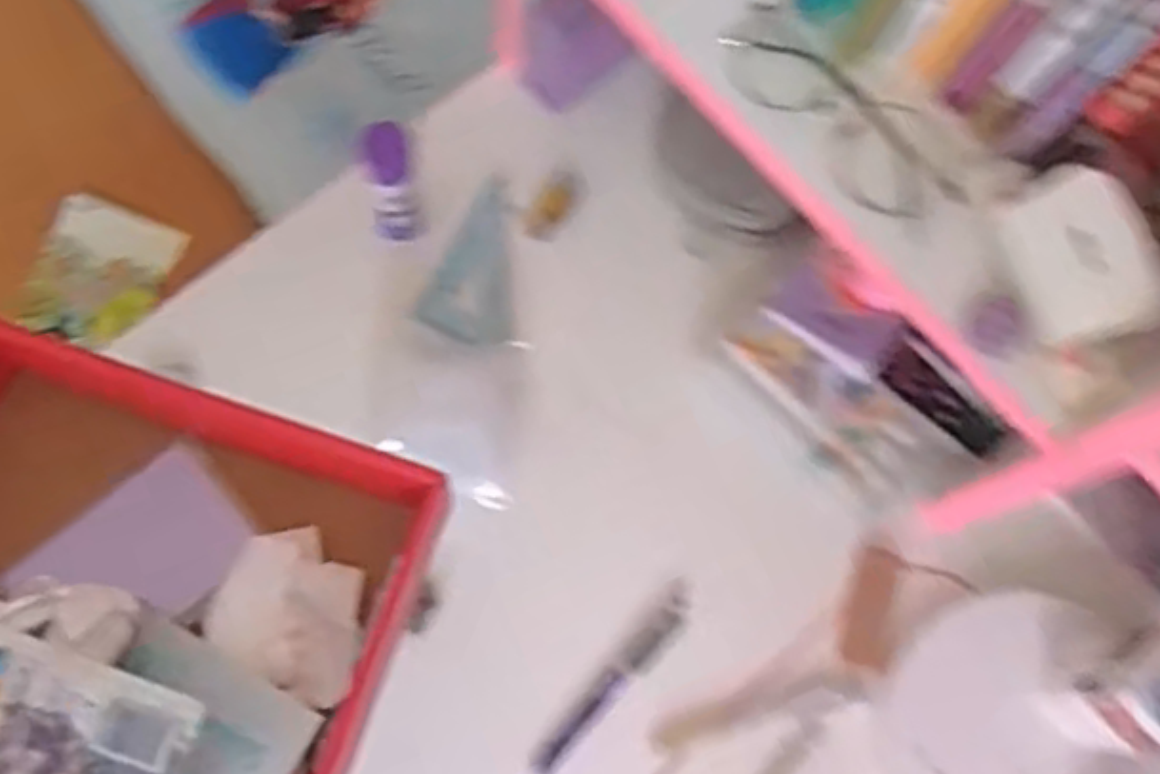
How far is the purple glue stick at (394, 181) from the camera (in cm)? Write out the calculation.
Edges: (379, 120), (400, 242)
True span ≈ 7.5 cm
Span in the image = √((400 − 379)² + (242 − 120)²) = 124 px
Focal length ≈ 1190 px
Depth = focal length × true span ÷ span in the image = 1190 × 7.5 ÷ 124 = 72.0 cm
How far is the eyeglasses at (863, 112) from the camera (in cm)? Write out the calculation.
Edges: (743, 34), (912, 217)
True span ≈ 12.3 cm
Span in the image = √((912 − 743)² + (217 − 34)²) = 249 px
Depth = focal length × true span ÷ span in the image = 1190 × 12.3 ÷ 249 = 58.8 cm
